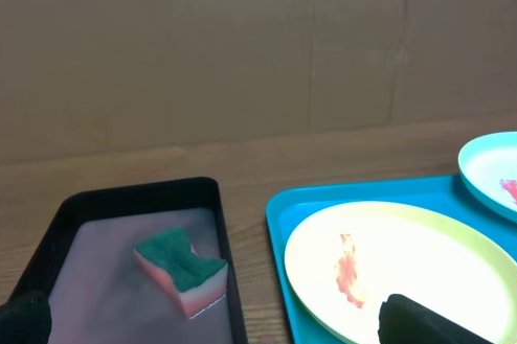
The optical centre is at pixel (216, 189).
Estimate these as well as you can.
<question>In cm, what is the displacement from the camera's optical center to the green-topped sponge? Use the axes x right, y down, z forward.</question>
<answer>(-2.3, 7.5, 29.3)</answer>
